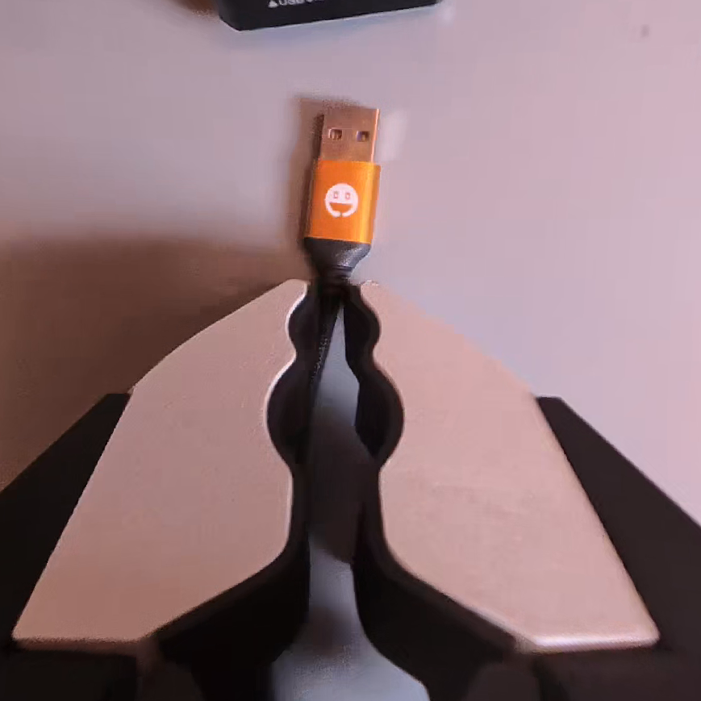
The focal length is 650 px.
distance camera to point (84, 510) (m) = 0.08
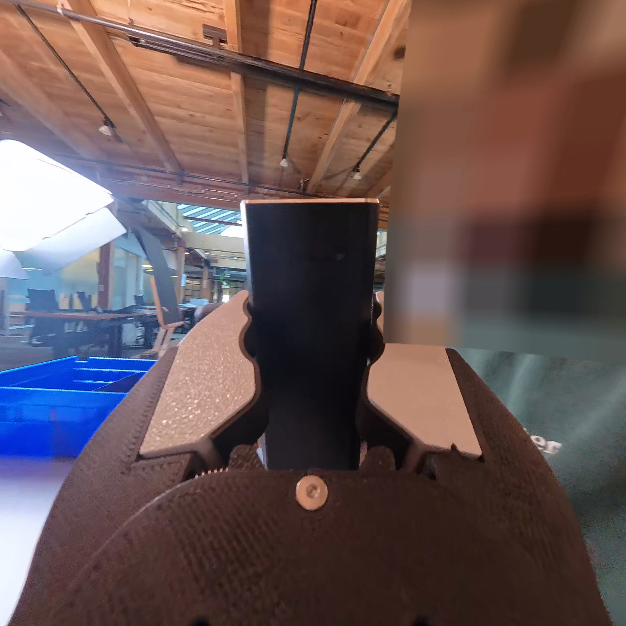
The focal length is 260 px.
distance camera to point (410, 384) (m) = 0.08
